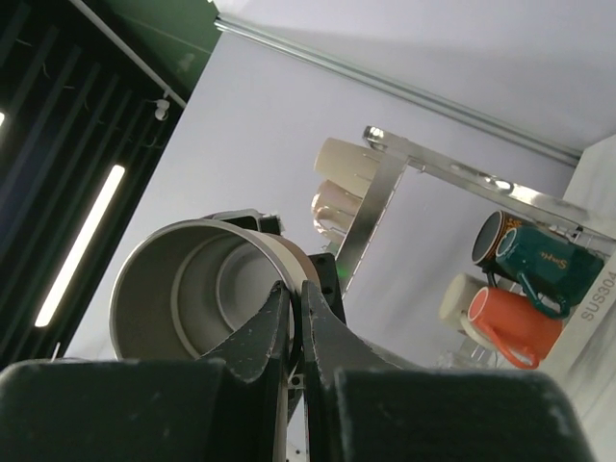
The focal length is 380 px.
The point at x=22, y=111 is at a depth of 1.75 metres.
The point at x=545, y=325 is at a depth of 0.51 metres.
The point at x=447, y=141 is at a depth of 0.88 metres.
The point at x=35, y=41 is at a depth of 1.68 metres.
The point at x=61, y=225 is at a depth of 2.21 metres.
The point at x=468, y=220 is at a depth of 0.87 metres.
The picture puts the point at x=474, y=337 at a depth of 0.60 metres.
